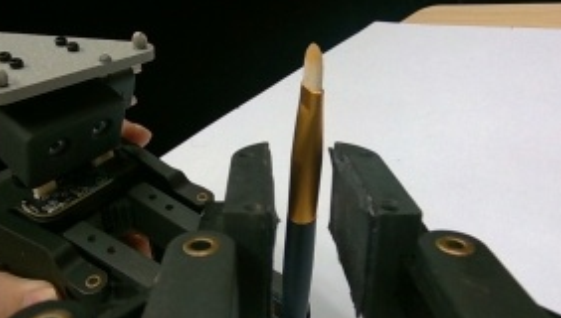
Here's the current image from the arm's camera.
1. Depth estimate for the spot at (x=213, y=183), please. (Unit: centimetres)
41.4 centimetres
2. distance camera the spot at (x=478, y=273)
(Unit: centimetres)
6.4 centimetres
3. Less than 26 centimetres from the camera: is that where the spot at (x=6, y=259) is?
yep
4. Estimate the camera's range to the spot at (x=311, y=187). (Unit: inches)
3.5 inches
